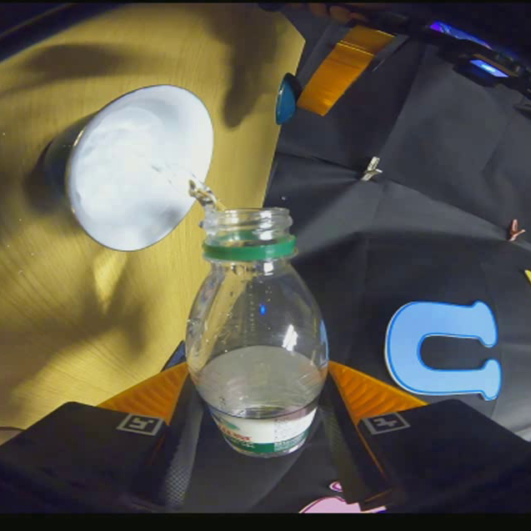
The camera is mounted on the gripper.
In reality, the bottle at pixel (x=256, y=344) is 5.3 cm wide.
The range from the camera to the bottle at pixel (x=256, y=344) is 8.8 cm.
